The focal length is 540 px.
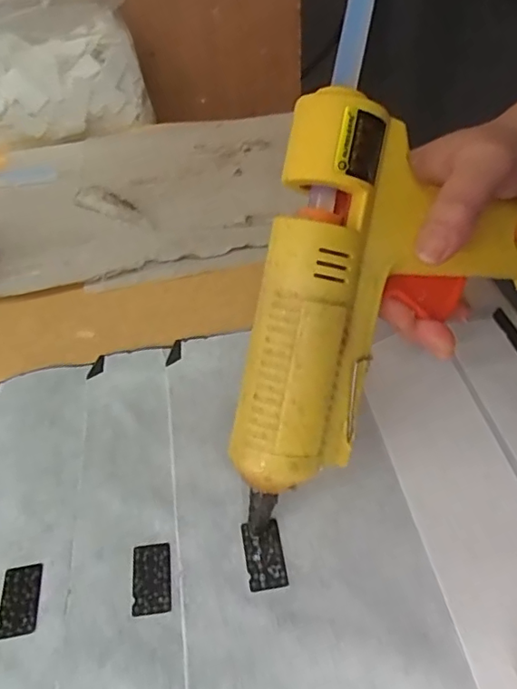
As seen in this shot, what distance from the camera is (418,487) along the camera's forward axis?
248 mm

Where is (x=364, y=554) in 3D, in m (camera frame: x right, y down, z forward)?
(0.044, 0.087, 0.234)

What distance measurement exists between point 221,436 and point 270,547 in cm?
6.0

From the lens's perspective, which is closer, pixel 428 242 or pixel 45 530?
pixel 428 242

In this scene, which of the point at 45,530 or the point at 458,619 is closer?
the point at 458,619

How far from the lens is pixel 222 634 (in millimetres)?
218

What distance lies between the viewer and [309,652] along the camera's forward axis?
0.695ft

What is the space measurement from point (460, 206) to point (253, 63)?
1.368 ft

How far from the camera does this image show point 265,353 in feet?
0.718

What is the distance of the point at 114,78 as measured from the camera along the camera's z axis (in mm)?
458

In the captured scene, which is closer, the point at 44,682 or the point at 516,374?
the point at 44,682

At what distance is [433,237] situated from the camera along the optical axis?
227mm

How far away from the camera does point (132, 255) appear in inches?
14.49

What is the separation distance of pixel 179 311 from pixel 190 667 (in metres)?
0.195

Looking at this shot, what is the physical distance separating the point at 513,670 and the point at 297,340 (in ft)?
0.463

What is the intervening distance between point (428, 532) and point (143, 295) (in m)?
0.216

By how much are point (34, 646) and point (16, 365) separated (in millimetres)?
156

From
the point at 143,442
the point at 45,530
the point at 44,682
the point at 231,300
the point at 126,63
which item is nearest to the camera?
the point at 44,682

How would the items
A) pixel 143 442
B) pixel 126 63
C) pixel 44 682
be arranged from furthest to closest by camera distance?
pixel 126 63, pixel 143 442, pixel 44 682

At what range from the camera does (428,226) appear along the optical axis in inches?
9.00

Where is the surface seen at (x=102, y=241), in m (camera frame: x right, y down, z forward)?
(-0.115, -0.076, 0.383)

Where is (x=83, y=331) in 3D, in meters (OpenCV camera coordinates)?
(-0.110, -0.009, 0.332)

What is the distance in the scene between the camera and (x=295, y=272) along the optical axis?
0.213 meters
